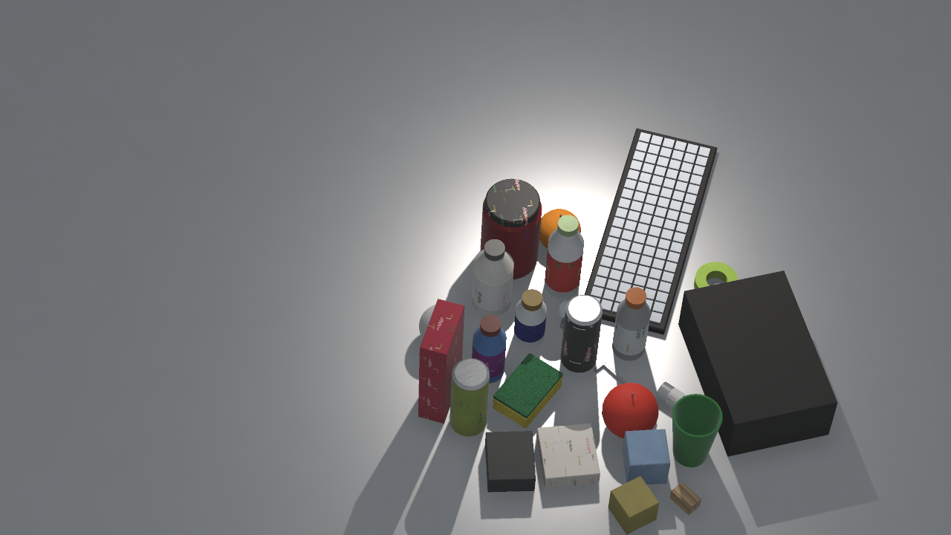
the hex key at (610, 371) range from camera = 369 cm
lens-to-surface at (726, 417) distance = 358 cm
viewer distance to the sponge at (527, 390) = 363 cm
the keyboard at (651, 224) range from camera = 383 cm
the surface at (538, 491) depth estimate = 358 cm
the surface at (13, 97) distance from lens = 395 cm
